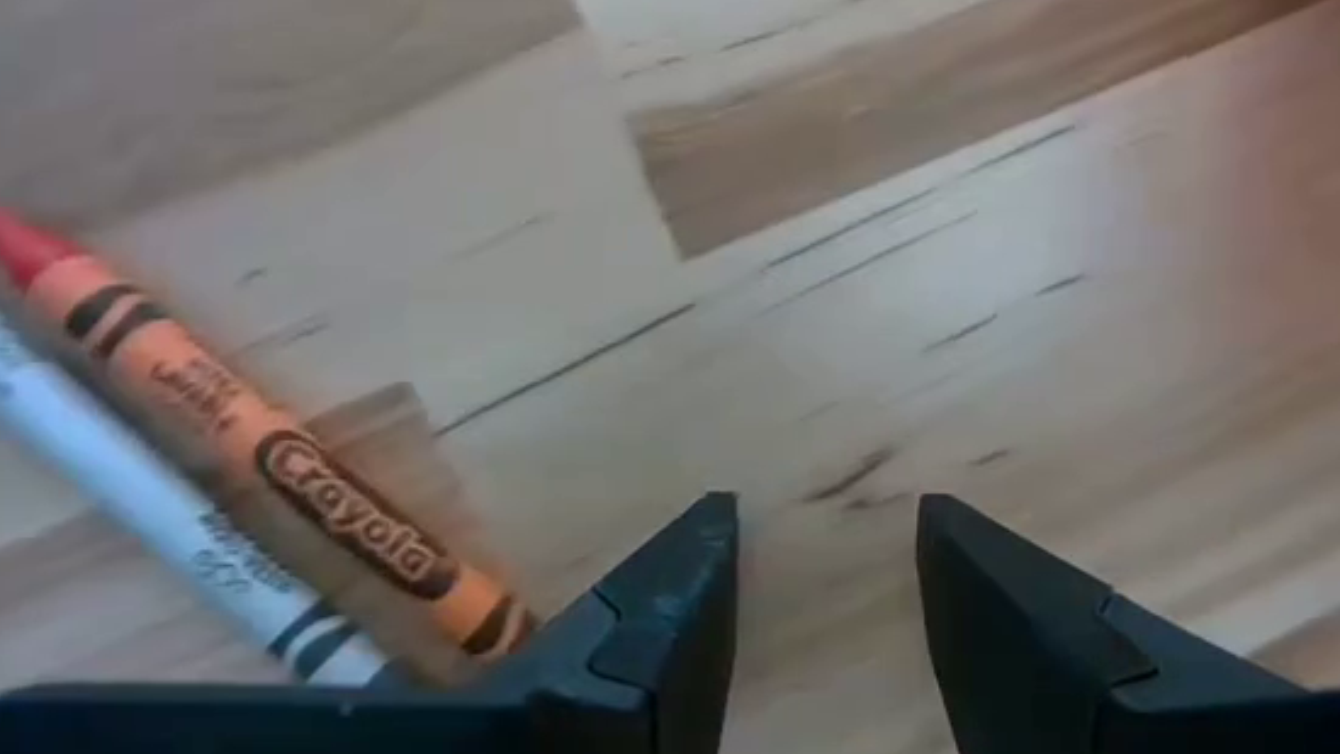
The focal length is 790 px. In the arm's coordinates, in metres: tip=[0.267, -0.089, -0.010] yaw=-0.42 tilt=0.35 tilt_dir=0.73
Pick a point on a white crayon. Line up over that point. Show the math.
White crayon: pixel (151, 509)
Going straight down, the gripper lands at: (834, 533)
Error right in the picture ≈ -0.087 m
Error up in the picture ≈ 0.005 m
Picture right, in the arm's axes = (cos(yaw), sin(yaw)) = (cos(-0.42), sin(-0.42)) = (0.913, -0.408)
Picture up, in the arm's axes = (-sin(yaw), cos(yaw)) = (0.408, 0.913)
Move = error right · picture right + error up · picture up = -0.087 · (0.913, -0.408) + 0.005 · (0.408, 0.913) = (-0.077, 0.040) m
New position = tip + move = (0.267, -0.089) + (-0.077, 0.040) = (0.190, -0.049) m
Length of the move = √((-0.077)² + 0.040²) = 0.087 m
Lined up before moving (within 0.02 m)? 0.087 ≥ 0.02, so no
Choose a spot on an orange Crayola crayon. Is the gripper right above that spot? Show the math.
Orange Crayola crayon: pixel (295, 490)
Going straight down, the gripper lands at: (834, 533)
Error right in the picture ≈ -0.070 m
Error up in the picture ≈ 0.007 m
Picture right, in the arm's axes = (cos(yaw), sin(yaw)) = (cos(-0.42), sin(-0.42)) = (0.913, -0.408)
Picture up, in the arm's axes = (-sin(yaw), cos(yaw)) = (0.408, 0.913)
Move = error right · picture right + error up · picture up = -0.070 · (0.913, -0.408) + 0.007 · (0.408, 0.913) = (-0.061, 0.035) m
New position = tip + move = (0.267, -0.089) + (-0.061, 0.035) = (0.206, -0.054) m
Length of the move = √((-0.061)² + 0.035²) = 0.070 m
Lined up (within 0.02 m)? 0.070 ≥ 0.02, so no
